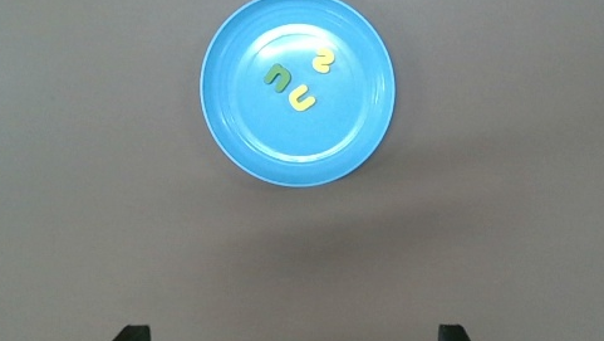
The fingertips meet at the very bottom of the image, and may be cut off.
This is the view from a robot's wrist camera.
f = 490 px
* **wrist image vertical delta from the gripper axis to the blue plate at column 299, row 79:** 10.6 cm up.
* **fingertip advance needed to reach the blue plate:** 35.3 cm.
